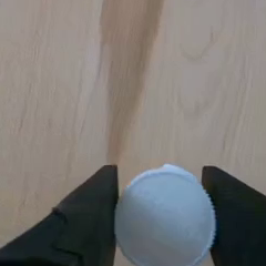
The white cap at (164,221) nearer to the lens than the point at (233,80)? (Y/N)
Y
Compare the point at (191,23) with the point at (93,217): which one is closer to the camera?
the point at (93,217)
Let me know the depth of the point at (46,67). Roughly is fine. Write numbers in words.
six inches
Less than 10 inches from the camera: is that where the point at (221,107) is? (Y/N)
Y
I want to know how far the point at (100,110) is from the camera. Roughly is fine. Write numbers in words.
six inches
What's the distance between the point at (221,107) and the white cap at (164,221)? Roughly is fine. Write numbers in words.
four inches
